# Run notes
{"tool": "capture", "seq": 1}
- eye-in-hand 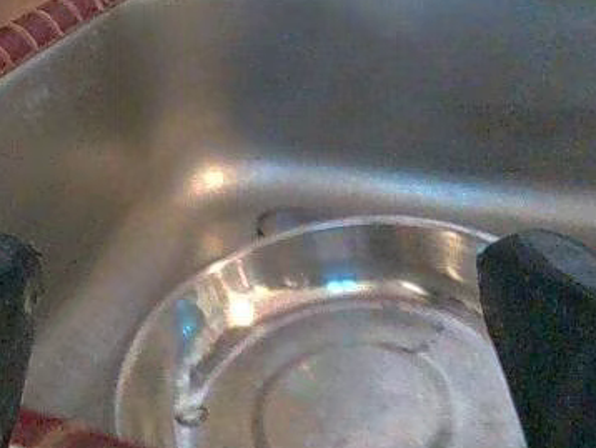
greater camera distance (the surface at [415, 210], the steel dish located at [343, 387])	The surface at [415, 210].
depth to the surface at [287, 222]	403 millimeters.
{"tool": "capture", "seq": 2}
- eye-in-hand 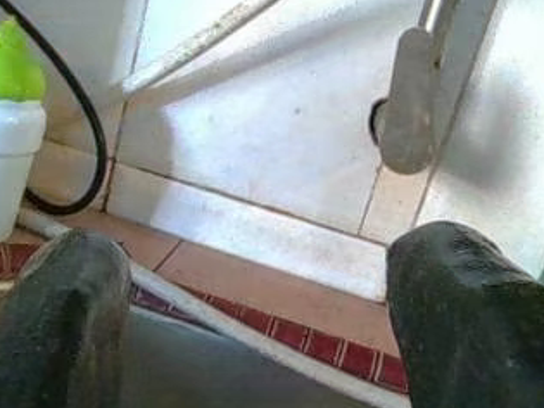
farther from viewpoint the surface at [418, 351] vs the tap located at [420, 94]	The tap located at [420, 94].
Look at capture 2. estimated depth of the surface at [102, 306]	80 millimeters.
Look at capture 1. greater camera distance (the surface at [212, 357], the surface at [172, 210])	The surface at [172, 210].
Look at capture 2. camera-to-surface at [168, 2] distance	413 millimeters.
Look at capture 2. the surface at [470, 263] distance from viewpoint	90 millimeters.
